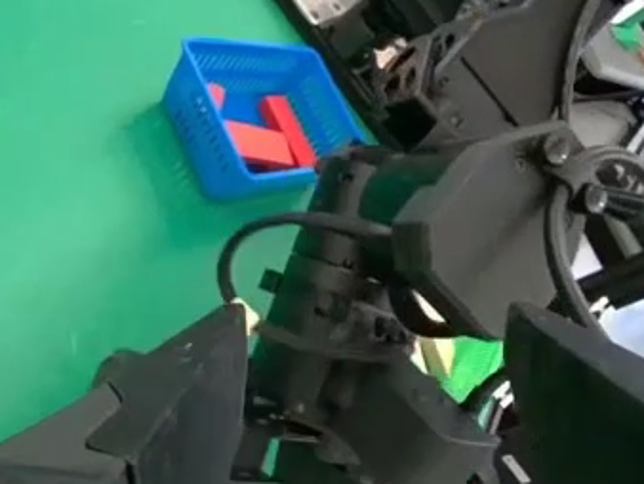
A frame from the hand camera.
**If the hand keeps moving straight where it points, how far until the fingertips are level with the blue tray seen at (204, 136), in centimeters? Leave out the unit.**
33.0

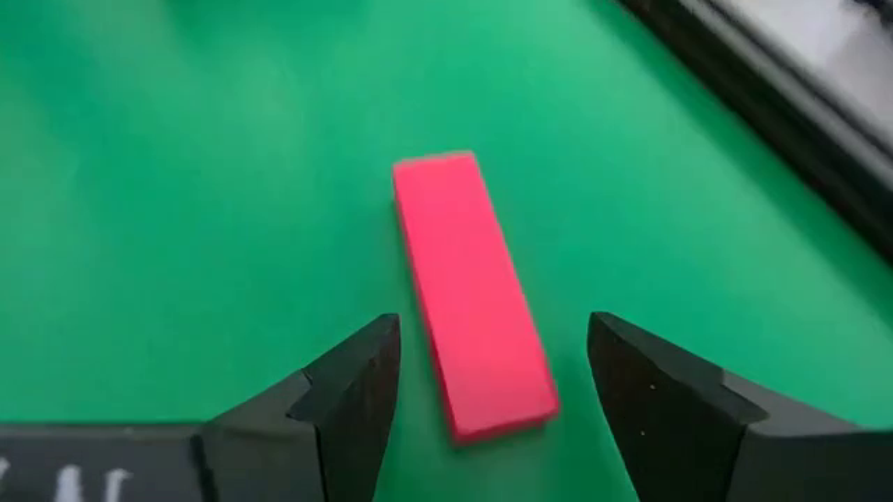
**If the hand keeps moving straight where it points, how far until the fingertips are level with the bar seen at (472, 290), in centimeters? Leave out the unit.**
0.9

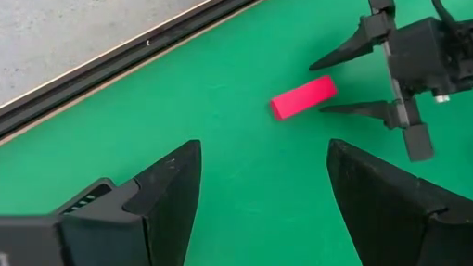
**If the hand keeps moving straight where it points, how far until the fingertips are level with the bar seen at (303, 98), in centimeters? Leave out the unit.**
21.6

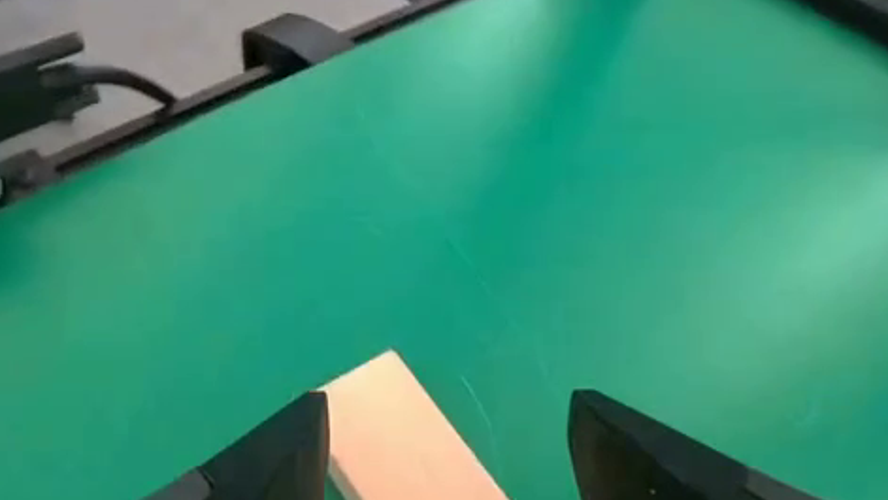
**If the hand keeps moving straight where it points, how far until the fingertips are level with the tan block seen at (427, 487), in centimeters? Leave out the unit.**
2.5

